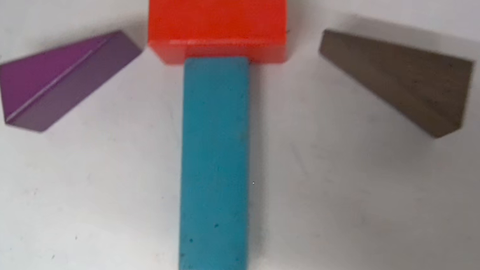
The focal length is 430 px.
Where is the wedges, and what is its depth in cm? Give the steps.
Location: (75, 82)
Opposite edges: (1, 104), (128, 64)
Apparent span = sqrt((128 - 1)^2 + (104 - 64)^2) = 133 px
Real span: about 5.9 cm
Distance from the camera = focal length * real span / apparent span = 430 * 5.9 / 133 = 19.1 cm
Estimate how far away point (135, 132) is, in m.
0.212
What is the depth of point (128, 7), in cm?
22.0
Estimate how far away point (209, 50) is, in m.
0.190
